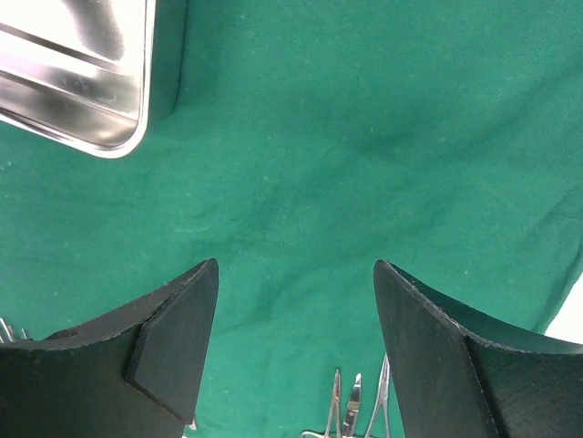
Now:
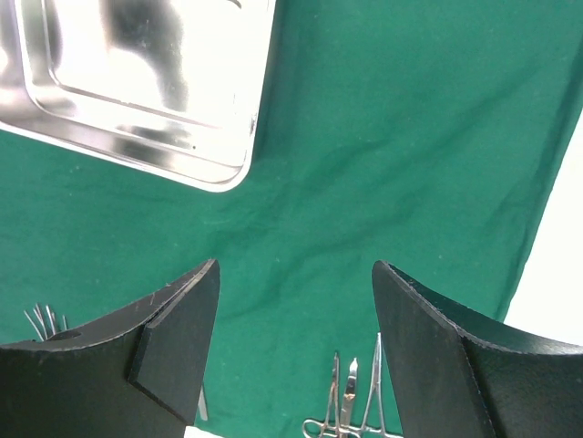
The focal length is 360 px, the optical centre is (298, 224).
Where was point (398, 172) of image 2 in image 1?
[421, 173]
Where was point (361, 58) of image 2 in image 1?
[376, 21]
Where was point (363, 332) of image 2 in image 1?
[368, 349]
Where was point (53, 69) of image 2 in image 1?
out of view
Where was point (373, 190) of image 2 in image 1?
[387, 195]
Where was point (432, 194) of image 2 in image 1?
[462, 201]
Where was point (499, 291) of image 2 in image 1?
[535, 311]
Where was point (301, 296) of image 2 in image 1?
[296, 312]
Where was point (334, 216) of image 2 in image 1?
[337, 226]
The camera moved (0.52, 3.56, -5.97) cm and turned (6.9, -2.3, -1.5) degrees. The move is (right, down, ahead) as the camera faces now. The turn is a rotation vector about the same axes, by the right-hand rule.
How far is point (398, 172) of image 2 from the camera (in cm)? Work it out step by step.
Match in image 1: (421, 173)
Lens distortion: small
Without the rotation = (421, 173) rotated by (-6.9, 2.3, 1.5) degrees = (437, 220)
Shift in y = 220 − 172 = 48 px
Pixels from centre = 220 − 224 = -4 px
Depth = (focal length × move down − pixels from centre × move ahead) ÷ shift = (360 × 3.56 − (-4) × (-5.97)) ÷ 48 = (1281.6 − 23.88) ÷ 48 = 1257.72 ÷ 48 = 26.2 cm
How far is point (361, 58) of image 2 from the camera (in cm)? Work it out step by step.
Match in image 1: (376, 21)
Lens distortion: small
Without the rotation = (376, 21) rotated by (-6.9, 2.3, 1.5) degrees = (391, 75)
Shift in x = 391 − 361 = 30 px
Pixels from centre = 391 − 298 = 93 px
Depth = (focal length × move right − pixels from centre × move ahead) ÷ shift = (360 × 0.52 − 93 × (-5.97)) ÷ 30 = (187.2 − (-555.21)) ÷ 30 = 742.41 ÷ 30 = 24.7 cm
